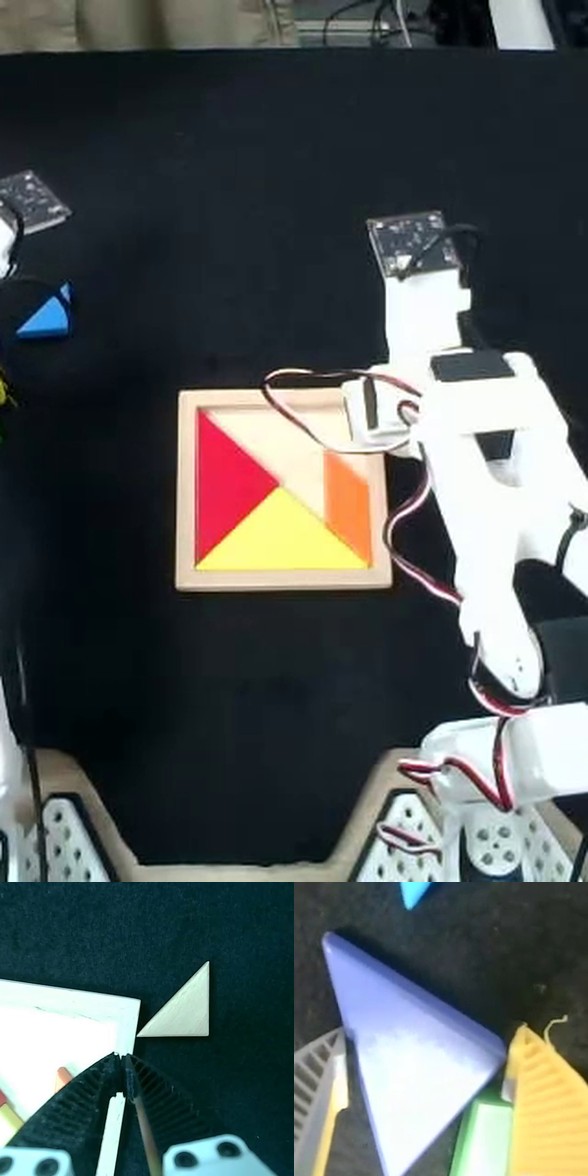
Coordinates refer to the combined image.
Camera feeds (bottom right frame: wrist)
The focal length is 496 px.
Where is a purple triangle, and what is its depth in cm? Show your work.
Pixel: (412, 1058)
Edges: (357, 1060), (482, 1026)
Span in the image = sqrt((482 - 357)^2 + (1060 - 1026)^2) = 130 px
Real span ≈ 2.9 cm
Depth = focal length * real span / span in the image = 496 * 2.9 / 130 = 11.1 cm
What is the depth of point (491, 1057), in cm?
10.7
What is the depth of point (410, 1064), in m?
0.11
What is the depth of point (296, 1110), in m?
0.10
